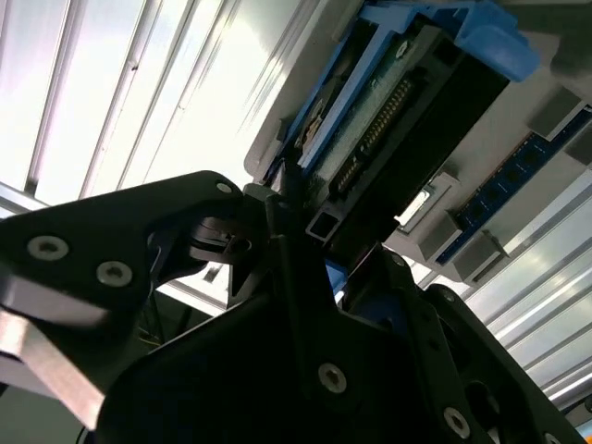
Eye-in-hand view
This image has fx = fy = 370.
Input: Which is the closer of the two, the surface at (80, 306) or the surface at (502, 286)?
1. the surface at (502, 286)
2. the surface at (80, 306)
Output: 2
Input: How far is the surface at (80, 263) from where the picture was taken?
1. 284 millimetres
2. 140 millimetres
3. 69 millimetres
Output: 3
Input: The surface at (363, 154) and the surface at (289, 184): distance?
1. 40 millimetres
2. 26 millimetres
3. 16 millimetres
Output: 1
